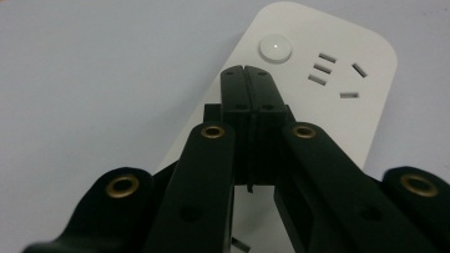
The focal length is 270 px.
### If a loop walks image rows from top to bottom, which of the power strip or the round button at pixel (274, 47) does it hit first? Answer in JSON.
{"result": "the round button"}

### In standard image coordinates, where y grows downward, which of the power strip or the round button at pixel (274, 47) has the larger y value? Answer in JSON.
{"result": "the power strip"}

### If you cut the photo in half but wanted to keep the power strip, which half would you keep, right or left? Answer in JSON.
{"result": "right"}

